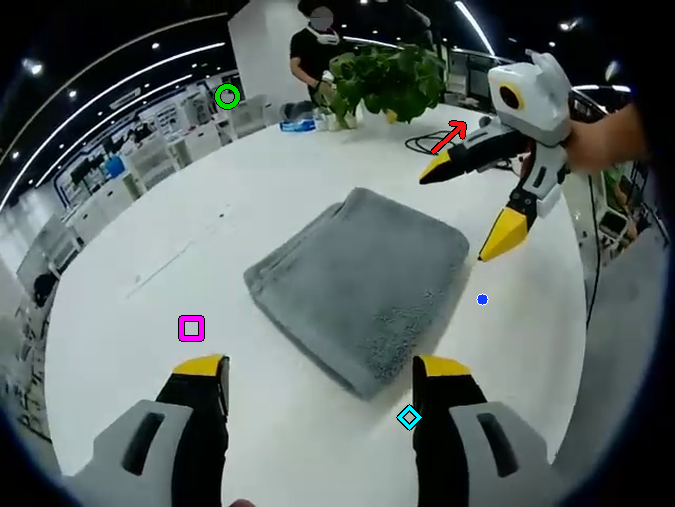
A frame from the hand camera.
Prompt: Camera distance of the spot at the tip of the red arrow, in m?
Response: Roughly 0.743 m

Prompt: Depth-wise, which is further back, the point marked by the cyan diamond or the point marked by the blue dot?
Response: The point marked by the blue dot

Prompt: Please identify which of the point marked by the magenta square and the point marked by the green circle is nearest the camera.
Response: The point marked by the magenta square

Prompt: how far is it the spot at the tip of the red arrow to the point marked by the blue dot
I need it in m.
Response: Roughly 0.947 m

